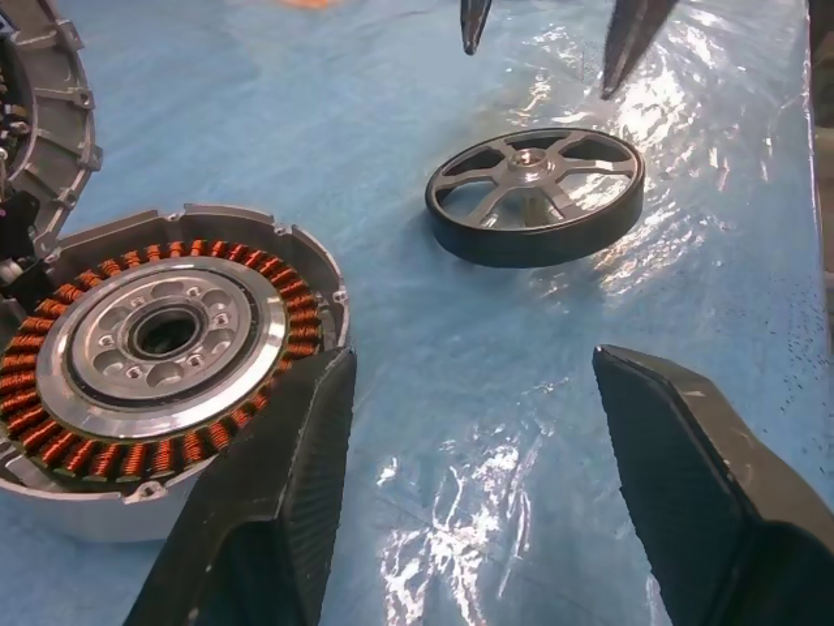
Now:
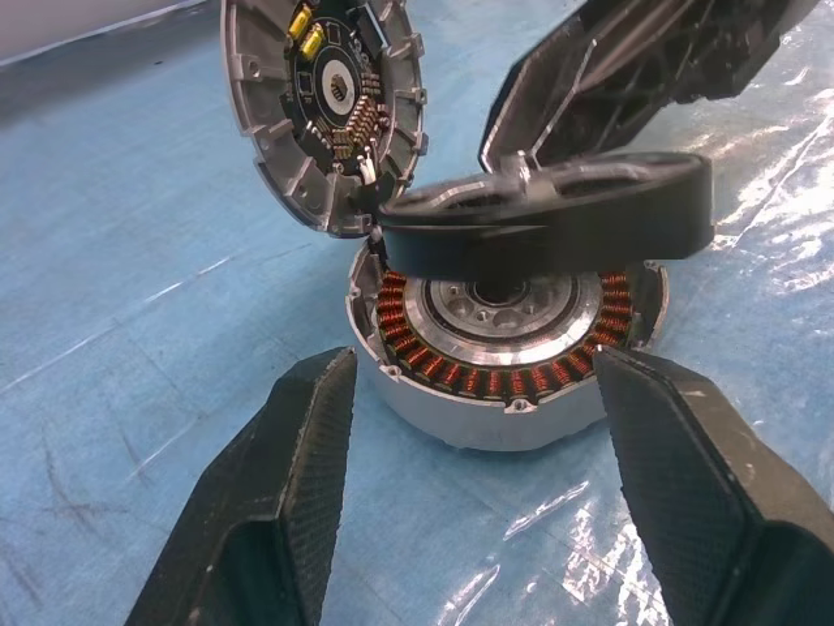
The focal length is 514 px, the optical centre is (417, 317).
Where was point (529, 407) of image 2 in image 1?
[159, 491]
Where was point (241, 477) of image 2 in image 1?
on the gripper
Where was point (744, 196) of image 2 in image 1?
hidden
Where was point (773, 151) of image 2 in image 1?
hidden
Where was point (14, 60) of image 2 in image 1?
out of view
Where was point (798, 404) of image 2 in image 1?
[504, 428]
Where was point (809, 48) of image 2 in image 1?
[541, 75]
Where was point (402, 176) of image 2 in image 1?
[57, 197]
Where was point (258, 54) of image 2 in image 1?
out of view
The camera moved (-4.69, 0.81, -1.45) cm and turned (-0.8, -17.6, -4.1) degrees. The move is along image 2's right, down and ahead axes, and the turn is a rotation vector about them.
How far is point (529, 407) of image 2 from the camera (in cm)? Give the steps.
Match in image 1: (159, 491)
Lens distortion: small
Corrected for the turn = (159, 491) rotated by (0.8, 17.6, 4.1) degrees = (326, 455)
Disparity in x = 326 - 529 = -203 px
Pixels from centre = 326 - 417 = -91 px
Depth = (focal length * move right - pixels from centre * move ahead) / disparity = (514 * (-4.69) - (-91) * (-1.45)) / (-203) = (-2410.66 - 131.95) / (-203) = -2542.61 / (-203) = 12.5 cm
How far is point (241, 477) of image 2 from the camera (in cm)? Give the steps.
Match in image 1: it moves with the camera, so can't triangulate
Estimated depth ~ 6.6 cm
